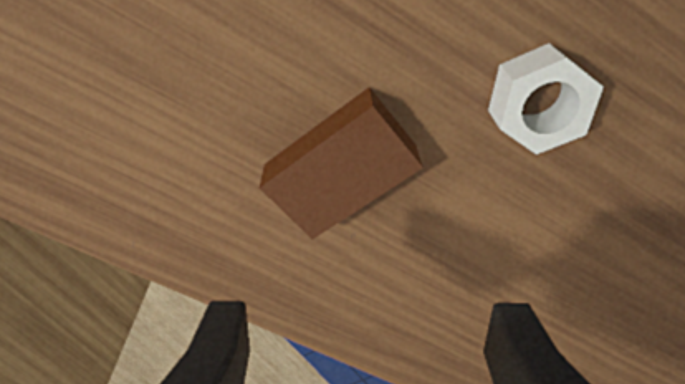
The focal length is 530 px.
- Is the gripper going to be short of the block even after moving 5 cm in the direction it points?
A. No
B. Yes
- B
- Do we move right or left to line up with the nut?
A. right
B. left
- A
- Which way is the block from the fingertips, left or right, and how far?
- 0.7 cm left
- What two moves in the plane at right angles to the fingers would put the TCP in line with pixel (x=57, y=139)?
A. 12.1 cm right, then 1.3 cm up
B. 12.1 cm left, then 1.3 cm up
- B
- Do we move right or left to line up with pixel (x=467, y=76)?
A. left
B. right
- B
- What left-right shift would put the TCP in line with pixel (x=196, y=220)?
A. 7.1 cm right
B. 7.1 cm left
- B
